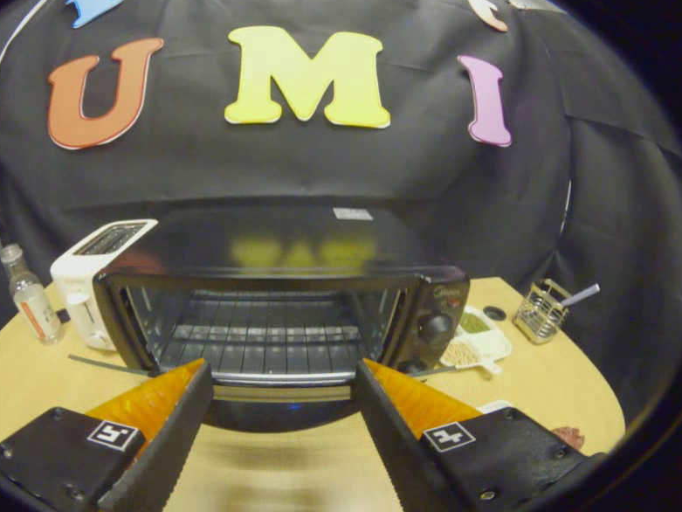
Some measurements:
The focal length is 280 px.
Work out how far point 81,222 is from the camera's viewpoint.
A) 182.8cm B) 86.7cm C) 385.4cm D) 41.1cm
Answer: D) 41.1cm
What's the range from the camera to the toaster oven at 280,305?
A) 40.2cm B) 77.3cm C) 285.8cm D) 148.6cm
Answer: A) 40.2cm
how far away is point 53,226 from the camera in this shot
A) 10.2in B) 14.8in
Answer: B) 14.8in
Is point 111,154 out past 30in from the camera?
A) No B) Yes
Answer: A) No
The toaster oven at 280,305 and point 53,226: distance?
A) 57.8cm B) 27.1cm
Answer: A) 57.8cm
